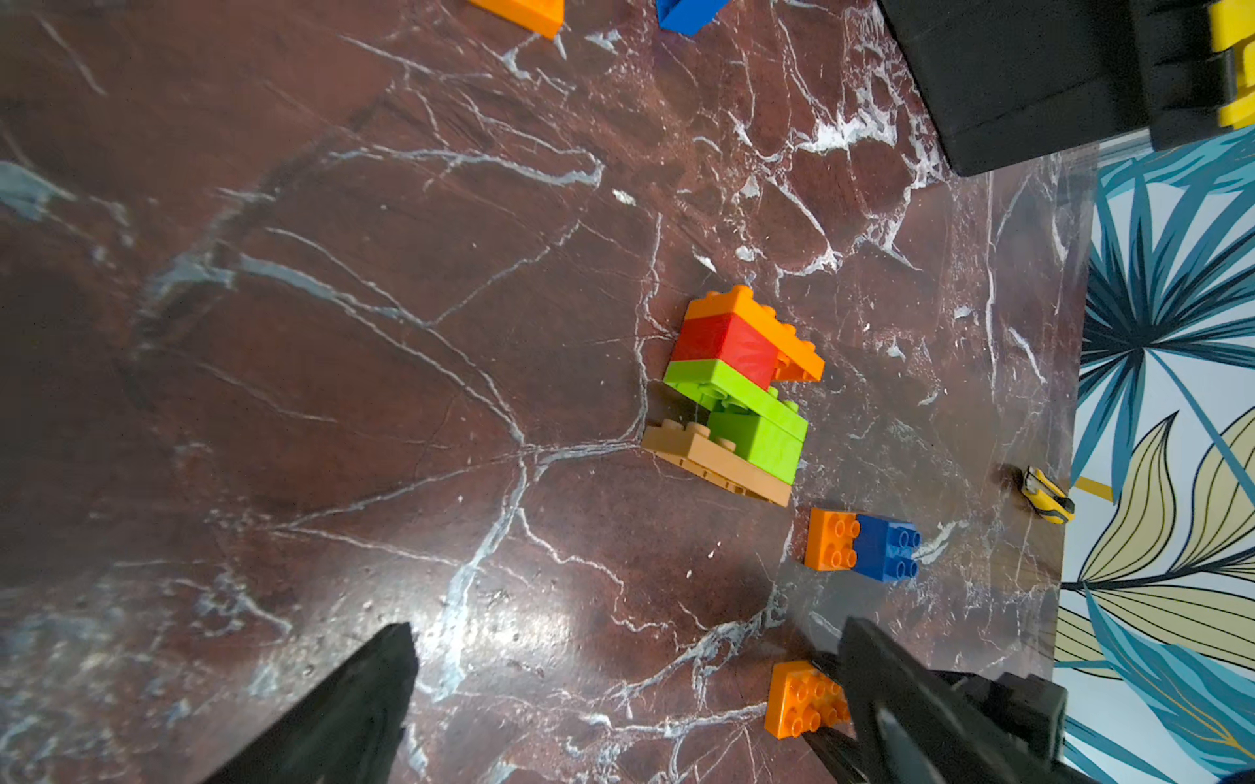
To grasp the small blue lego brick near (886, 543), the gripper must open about 3.8 cm.
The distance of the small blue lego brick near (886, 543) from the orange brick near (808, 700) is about 9.3 cm.
